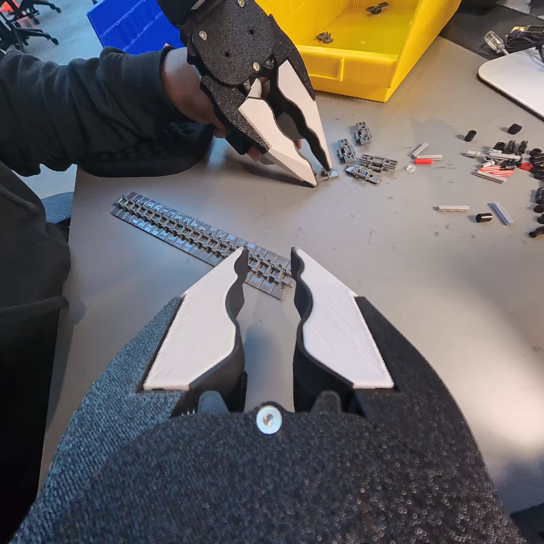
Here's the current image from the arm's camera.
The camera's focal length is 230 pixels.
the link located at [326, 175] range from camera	24.9 centimetres.
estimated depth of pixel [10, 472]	18.2 centimetres.
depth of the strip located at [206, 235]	23.7 centimetres.
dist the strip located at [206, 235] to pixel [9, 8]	556.7 centimetres.
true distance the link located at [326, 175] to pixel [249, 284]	14.7 centimetres.
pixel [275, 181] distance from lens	26.3 centimetres.
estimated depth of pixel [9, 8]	300.6 centimetres.
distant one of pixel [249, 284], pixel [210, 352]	Pixel [249, 284].
